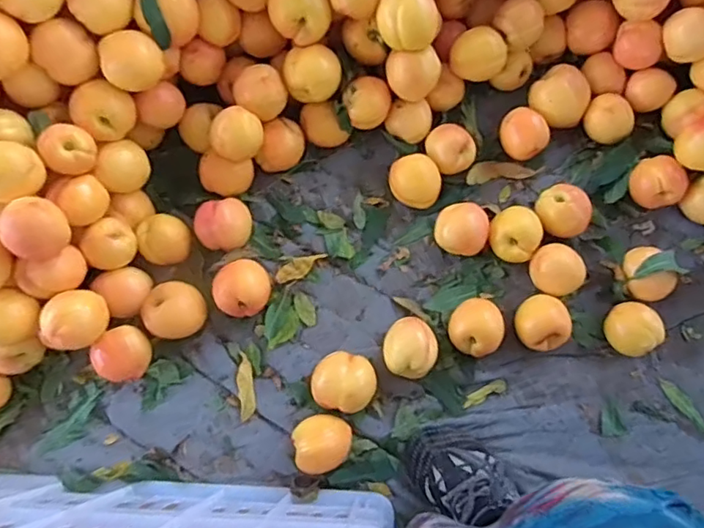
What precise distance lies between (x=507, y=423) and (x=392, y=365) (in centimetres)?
16.1

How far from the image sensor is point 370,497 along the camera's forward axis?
63.8cm

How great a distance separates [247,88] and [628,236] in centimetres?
50.7

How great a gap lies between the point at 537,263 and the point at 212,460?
1.473ft

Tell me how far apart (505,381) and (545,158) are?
29.6 centimetres

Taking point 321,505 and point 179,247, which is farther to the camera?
point 179,247

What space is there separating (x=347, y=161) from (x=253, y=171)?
122 mm

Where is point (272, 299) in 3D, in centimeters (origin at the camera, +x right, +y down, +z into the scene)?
(-9.4, 4.4, 69.0)

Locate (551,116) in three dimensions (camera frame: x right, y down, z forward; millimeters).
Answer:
(261, -191, 697)

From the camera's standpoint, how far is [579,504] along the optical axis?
203 millimetres

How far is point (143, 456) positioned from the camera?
66.2 cm

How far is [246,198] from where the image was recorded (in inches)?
28.53

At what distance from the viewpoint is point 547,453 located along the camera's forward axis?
2.080ft

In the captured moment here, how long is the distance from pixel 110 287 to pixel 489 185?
1.585ft

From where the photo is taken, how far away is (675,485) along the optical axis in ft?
1.999

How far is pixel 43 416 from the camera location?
0.702 m

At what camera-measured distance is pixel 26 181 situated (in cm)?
59.7

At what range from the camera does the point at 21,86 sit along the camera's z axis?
0.637 m

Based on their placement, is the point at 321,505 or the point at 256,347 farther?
the point at 256,347

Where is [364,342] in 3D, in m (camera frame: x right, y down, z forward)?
(0.018, 0.097, 0.686)
